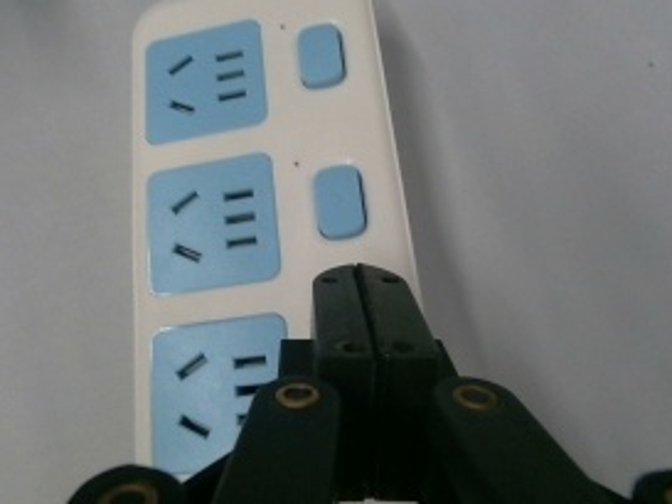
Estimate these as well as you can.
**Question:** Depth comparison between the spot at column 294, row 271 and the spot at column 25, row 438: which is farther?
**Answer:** spot at column 25, row 438

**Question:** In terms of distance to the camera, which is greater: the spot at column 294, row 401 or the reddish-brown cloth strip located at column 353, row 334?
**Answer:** no reddish-brown cloth strip in view

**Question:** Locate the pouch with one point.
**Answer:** not visible

